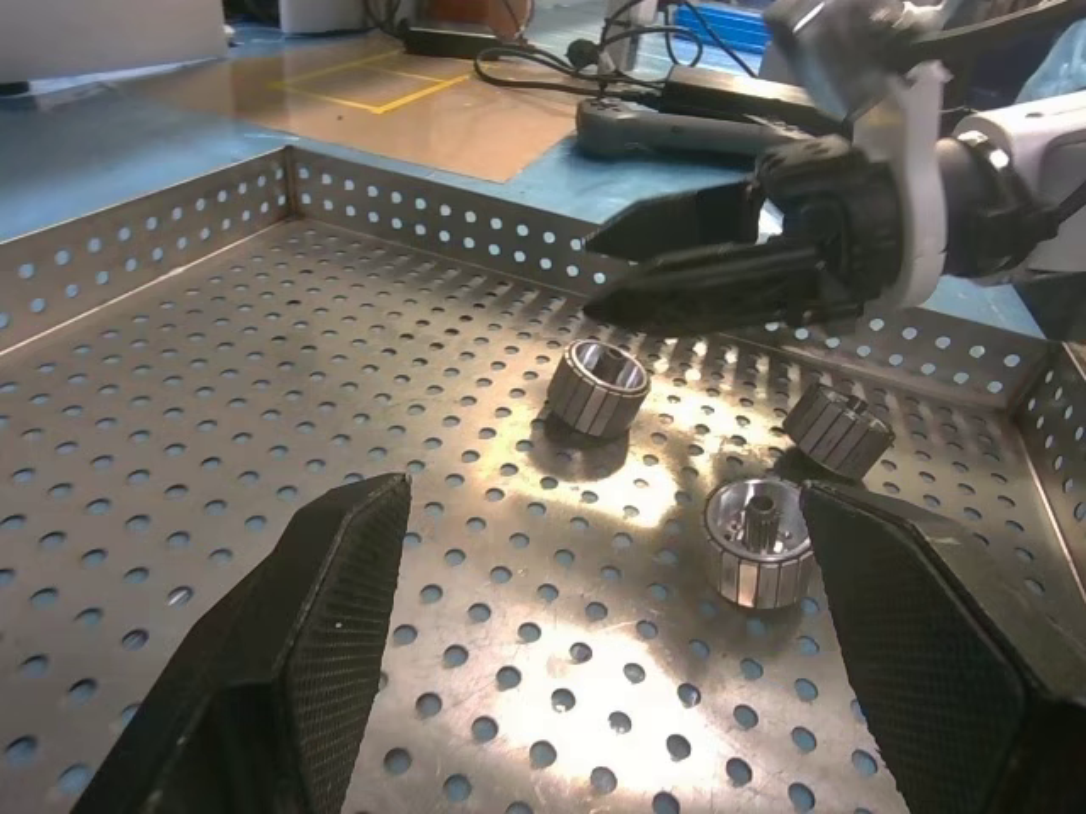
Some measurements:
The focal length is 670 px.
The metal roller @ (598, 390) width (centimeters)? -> Around 3.3 centimeters, I'd say.
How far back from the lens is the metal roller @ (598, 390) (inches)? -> Around 9.6 inches.
